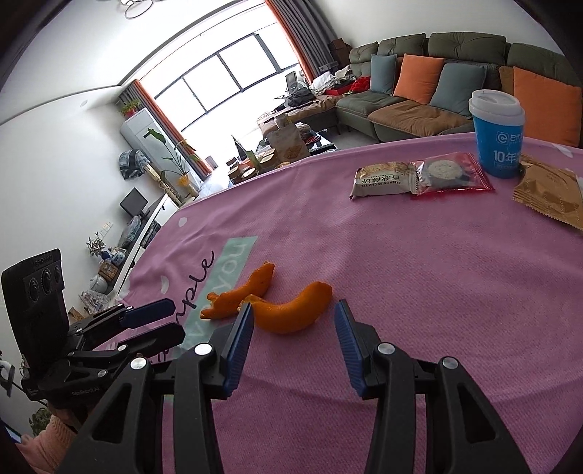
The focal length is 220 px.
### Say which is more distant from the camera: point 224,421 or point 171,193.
point 171,193

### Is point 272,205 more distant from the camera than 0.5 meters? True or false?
false

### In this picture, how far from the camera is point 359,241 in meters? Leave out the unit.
0.165

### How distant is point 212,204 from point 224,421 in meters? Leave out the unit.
0.318

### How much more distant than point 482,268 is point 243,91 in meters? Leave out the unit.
3.601

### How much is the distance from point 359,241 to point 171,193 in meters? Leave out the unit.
3.217

